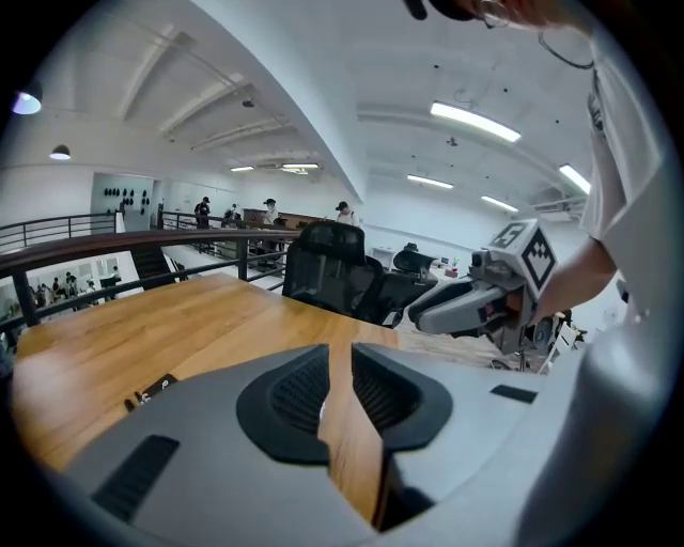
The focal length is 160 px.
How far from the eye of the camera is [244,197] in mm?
5701

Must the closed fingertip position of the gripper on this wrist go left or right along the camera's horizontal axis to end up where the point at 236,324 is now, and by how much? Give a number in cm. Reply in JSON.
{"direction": "left", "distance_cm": 34.8}

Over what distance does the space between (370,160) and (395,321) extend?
4.564 metres

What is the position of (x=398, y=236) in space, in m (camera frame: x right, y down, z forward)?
(1.967, -1.026, 5.276)

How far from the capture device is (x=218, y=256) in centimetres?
332.7

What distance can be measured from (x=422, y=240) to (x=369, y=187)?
259.2 centimetres

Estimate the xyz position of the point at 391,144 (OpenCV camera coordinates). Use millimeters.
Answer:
(1276, -3046, 3354)

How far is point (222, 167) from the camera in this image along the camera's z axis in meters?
4.960

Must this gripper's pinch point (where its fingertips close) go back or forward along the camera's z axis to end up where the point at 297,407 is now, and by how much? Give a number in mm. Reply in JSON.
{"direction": "back", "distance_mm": 36}

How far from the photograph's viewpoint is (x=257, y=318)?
517 millimetres

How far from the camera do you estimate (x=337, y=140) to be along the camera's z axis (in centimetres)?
204.0

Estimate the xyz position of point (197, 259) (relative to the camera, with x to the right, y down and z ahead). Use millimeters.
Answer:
(-3303, -171, 2987)

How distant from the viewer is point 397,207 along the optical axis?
16.705ft

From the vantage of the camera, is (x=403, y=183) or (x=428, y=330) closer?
(x=428, y=330)

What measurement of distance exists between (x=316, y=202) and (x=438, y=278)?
15.903ft

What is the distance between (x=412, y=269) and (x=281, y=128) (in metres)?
4.408

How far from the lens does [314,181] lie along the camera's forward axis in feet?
17.717

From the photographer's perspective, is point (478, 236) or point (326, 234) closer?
point (326, 234)

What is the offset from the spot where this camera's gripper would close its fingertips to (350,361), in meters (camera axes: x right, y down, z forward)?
(0.019, 0.220, 0.312)

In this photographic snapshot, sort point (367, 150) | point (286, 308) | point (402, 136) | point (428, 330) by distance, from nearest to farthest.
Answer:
1. point (428, 330)
2. point (286, 308)
3. point (402, 136)
4. point (367, 150)

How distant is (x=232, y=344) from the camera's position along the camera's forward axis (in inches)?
14.62

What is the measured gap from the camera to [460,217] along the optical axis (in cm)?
452.0

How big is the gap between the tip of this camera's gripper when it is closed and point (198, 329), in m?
0.527

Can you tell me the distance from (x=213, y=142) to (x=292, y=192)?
3.268 metres

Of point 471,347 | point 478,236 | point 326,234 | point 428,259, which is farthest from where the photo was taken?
point 478,236

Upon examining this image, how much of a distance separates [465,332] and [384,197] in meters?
5.700

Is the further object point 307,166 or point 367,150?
point 307,166
